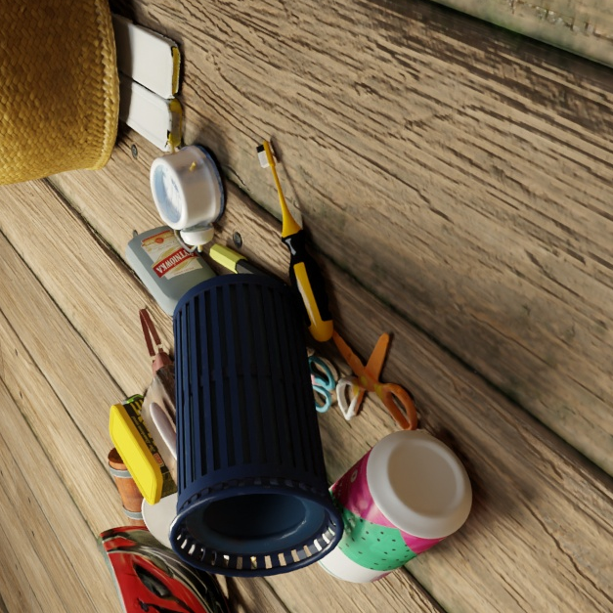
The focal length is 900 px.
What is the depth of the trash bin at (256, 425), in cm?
80.1
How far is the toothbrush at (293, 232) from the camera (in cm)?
83.3
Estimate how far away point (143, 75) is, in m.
1.046
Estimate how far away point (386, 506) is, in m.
0.716
